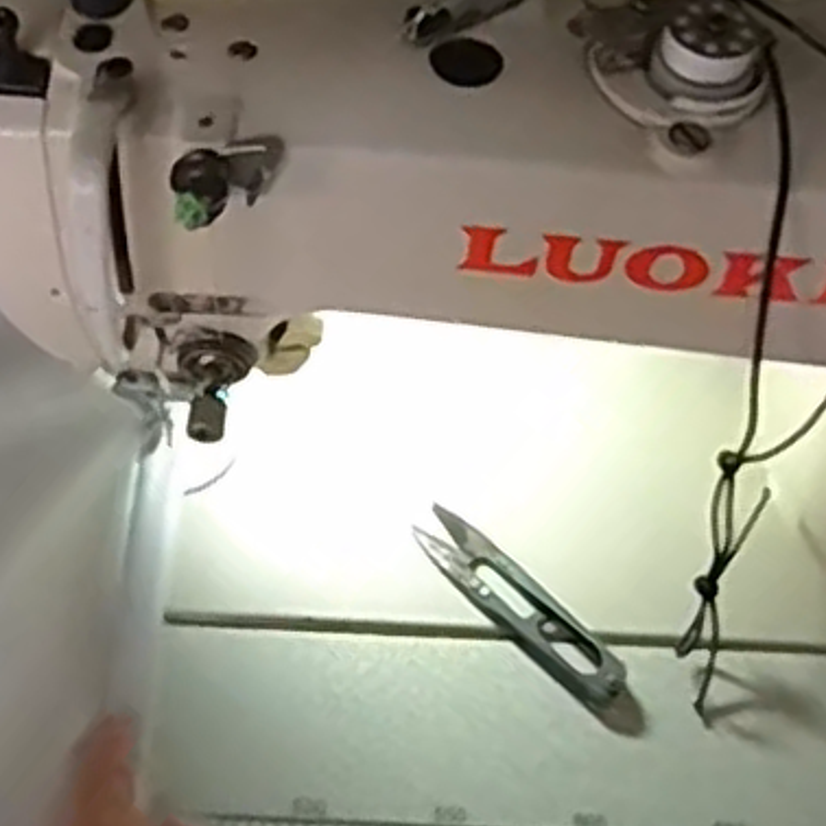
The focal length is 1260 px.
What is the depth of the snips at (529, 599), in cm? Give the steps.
Edge pixels: (416, 523), (614, 705)
True size ≈ 10.6 cm
Size in the image = sqrt((614 - 416)^2 + (705 - 523)^2) = 269 px
Depth = focal length * true size / size in the image = 1260 * 10.6 / 269 = 49.7 cm
